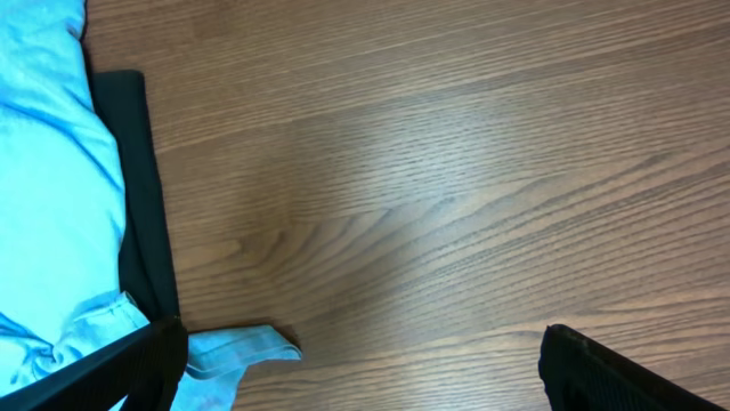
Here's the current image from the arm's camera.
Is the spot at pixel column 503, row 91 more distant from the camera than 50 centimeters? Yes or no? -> no
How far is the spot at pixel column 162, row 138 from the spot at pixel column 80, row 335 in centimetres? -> 16.9 centimeters
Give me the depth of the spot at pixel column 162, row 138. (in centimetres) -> 32.0 centimeters
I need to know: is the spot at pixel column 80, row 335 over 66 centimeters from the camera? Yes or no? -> no
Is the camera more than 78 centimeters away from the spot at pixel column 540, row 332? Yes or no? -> no
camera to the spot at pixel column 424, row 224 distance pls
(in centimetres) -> 31.8 centimeters
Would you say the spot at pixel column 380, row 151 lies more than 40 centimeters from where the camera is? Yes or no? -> no
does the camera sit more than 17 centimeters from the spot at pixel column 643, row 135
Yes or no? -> yes
